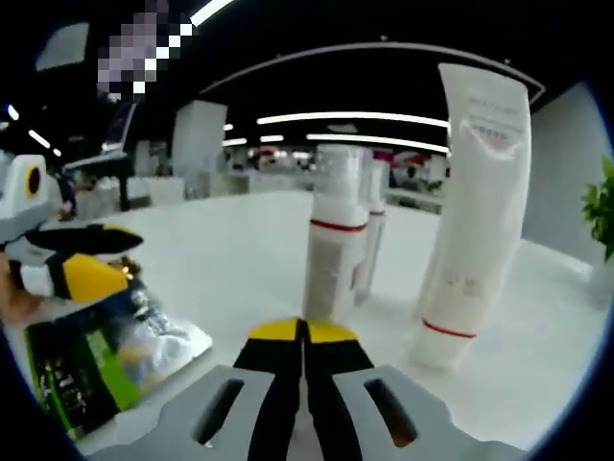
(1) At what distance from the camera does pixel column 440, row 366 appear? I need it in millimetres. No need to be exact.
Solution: 90 mm.
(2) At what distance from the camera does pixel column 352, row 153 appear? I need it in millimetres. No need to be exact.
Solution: 96 mm.
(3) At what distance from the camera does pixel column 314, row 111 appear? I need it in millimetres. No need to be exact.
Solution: 3912 mm.
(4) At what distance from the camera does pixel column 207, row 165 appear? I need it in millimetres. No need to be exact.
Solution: 3811 mm.
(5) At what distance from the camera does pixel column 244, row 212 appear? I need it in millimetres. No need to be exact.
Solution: 485 mm.
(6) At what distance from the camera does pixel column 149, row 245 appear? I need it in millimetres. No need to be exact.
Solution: 242 mm.
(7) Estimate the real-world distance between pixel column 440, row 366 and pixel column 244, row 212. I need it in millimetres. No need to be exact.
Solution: 481 mm.
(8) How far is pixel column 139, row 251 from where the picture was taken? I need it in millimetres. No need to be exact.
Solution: 219 mm.
